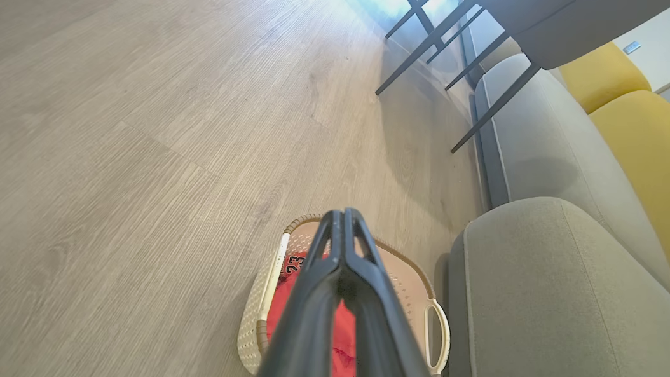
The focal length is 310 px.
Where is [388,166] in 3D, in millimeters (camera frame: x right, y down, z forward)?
(160, -69, 915)

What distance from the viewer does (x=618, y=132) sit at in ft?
5.072

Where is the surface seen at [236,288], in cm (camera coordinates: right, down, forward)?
(-15.9, 16.1, 51.0)

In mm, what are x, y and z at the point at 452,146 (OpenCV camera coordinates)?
(473, -172, 1221)

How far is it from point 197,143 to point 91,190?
0.633ft

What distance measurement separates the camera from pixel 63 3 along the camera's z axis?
0.588m

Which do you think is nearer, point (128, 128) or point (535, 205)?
point (128, 128)

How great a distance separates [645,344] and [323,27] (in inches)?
46.58

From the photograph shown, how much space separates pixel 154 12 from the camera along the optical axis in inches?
27.68

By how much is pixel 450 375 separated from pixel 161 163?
2.199 ft

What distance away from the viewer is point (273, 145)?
70.5 centimetres

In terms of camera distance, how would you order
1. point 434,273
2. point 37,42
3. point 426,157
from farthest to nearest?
point 426,157, point 434,273, point 37,42

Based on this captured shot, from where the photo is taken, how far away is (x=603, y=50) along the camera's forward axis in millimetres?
1796

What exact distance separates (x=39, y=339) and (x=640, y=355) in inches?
31.67

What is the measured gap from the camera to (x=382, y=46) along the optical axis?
4.300ft

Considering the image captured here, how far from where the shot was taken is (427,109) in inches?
49.50

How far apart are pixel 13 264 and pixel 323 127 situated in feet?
2.086

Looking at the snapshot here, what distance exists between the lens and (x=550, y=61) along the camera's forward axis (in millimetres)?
911

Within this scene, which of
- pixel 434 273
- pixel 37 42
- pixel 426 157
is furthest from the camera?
pixel 426 157

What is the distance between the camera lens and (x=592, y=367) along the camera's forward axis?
42.2 centimetres

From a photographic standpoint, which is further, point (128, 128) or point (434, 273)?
point (434, 273)

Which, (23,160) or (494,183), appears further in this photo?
(494,183)

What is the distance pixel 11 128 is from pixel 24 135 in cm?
2.0
